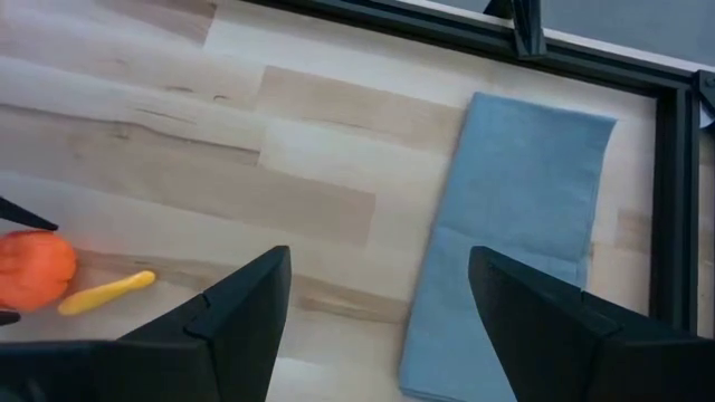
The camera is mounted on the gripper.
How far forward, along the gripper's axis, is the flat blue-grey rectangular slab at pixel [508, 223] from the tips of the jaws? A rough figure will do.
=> Roughly 16cm.
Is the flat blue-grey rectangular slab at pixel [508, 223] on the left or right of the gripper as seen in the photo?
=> Right!
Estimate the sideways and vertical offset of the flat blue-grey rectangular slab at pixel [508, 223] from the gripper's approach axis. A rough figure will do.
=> 11cm right and 6cm down.
